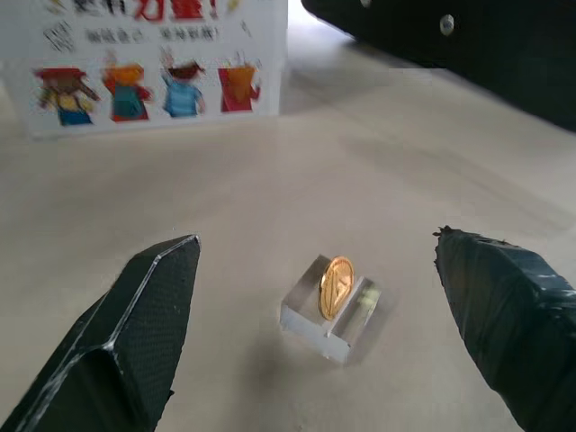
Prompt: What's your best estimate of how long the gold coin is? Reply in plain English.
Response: In real life, the gold coin is about 0.024 metres long.

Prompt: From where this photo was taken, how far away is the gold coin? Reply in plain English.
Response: Looking through the camera, the gold coin is about 0.138 metres away.

